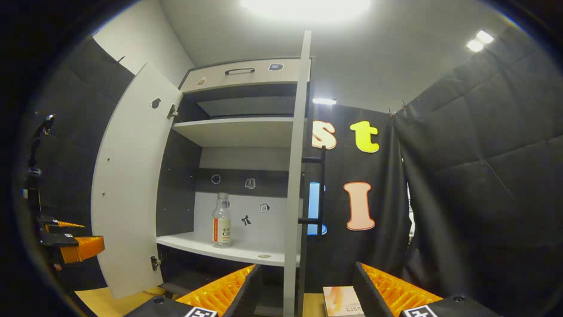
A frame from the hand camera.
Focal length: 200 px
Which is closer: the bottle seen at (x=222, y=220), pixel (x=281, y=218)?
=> The nearer one is the bottle seen at (x=222, y=220).
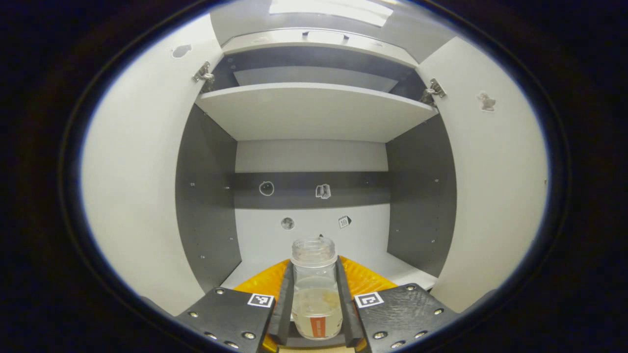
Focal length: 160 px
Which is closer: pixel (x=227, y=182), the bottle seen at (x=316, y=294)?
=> The nearer one is the bottle seen at (x=316, y=294).
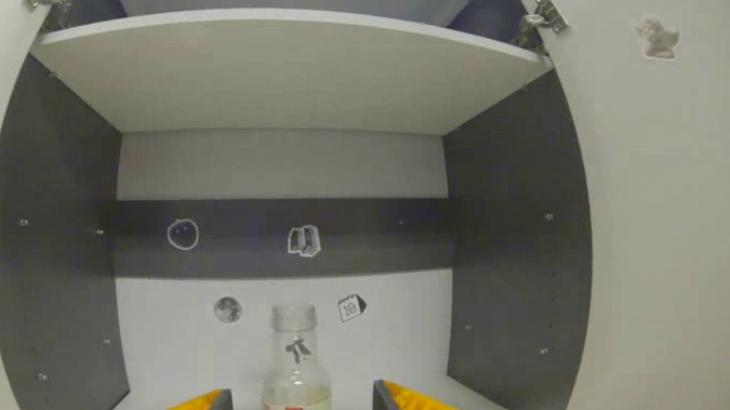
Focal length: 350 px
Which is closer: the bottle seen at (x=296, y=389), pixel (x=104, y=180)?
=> The nearer one is the bottle seen at (x=296, y=389).
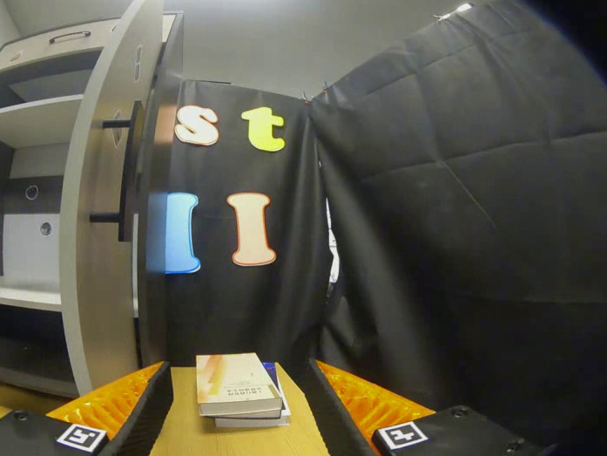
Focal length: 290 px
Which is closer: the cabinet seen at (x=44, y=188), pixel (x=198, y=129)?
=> The nearer one is the cabinet seen at (x=44, y=188).
